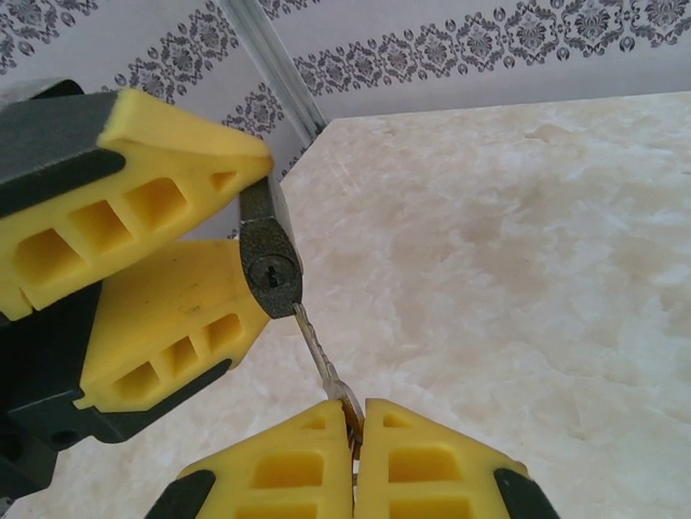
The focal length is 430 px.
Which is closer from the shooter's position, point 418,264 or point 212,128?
point 212,128

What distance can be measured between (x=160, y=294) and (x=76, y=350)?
2.4 cm

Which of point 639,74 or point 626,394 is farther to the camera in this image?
point 639,74

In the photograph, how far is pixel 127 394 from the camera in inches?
4.22

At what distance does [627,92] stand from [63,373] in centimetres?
54.6

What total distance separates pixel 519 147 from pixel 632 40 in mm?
139

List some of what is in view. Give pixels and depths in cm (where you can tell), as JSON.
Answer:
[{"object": "keyhole", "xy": [270, 276], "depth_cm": 10.2}, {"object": "key", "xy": [313, 340]}, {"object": "dark padlock", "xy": [266, 245], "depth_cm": 9.7}]

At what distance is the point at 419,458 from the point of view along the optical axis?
71 millimetres

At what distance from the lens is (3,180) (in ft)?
0.236

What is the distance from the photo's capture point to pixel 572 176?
39.9 cm

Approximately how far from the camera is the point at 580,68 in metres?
0.458

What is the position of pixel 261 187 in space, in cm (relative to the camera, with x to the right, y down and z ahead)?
(-2.0, -1.8, 10.1)

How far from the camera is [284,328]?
1.469 feet

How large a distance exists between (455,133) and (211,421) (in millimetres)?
431

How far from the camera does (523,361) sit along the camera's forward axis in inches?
12.19

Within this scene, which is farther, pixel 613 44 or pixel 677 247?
pixel 613 44

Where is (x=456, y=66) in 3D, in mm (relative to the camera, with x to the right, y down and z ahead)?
(141, -252, 538)

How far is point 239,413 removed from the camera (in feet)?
1.315
